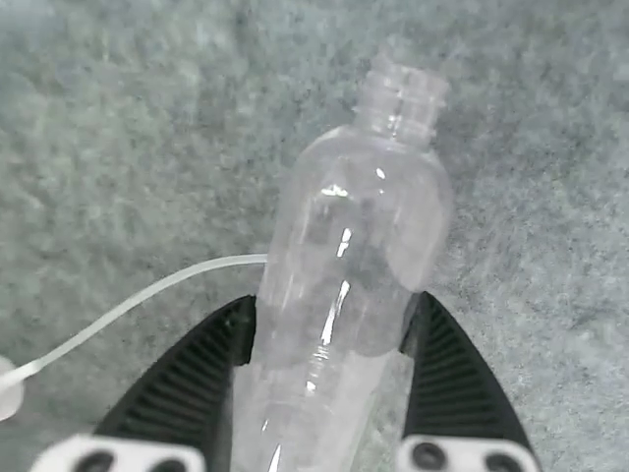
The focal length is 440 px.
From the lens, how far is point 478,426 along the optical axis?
3.30 inches

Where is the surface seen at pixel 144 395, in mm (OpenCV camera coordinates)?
(-35, 31, 88)

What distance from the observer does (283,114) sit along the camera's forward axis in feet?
0.490

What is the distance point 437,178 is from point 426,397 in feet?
0.290

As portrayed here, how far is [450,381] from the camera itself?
0.096 meters

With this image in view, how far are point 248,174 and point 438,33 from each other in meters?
0.079

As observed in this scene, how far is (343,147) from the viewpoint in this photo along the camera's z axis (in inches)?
5.71

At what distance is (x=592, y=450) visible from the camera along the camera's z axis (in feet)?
0.714

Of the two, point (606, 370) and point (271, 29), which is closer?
point (271, 29)

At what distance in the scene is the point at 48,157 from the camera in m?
0.145

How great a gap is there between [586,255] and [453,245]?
2.24 inches

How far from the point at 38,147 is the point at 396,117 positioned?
0.382ft

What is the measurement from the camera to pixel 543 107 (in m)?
0.160

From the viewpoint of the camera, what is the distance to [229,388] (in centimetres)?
9.6

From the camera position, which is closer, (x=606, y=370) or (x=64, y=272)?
(x=64, y=272)

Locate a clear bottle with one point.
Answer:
[360,236]

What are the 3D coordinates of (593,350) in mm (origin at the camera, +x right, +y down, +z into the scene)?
(120, 50, 197)
